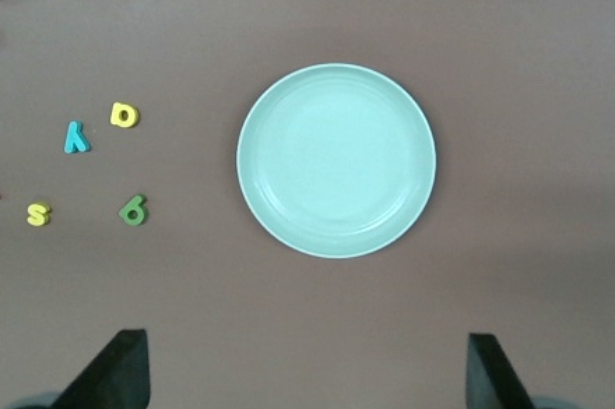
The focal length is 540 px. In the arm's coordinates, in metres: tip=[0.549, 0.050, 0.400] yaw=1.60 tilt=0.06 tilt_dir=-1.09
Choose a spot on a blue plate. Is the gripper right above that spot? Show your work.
Blue plate: pixel (337, 145)
Where the gripper would land: (355, 151)
Gap right in the picture ≈ -0.019 m
Gap up in the picture ≈ 0.007 m
Picture right, in the arm's axes = (cos(yaw), sin(yaw)) = (cos(1.60), sin(1.60)) = (-0.029, 1.000)
Picture up, in the arm's axes = (-sin(yaw), cos(yaw)) = (-1.000, -0.029)
Move = gap right × picture right + gap up × picture up = -0.019 × (-0.029, 1.000) + 0.007 × (-1.000, -0.029) = (-0.006, -0.019) m
Goal = tip + move = (0.549, 0.050) + (-0.006, -0.019) = (0.543, 0.031) m
Length of the move = √((-0.006)² + (-0.019)²) = 0.01992 m
Lined up (within 0.02 m)? 0.01992 < 0.02, so yes
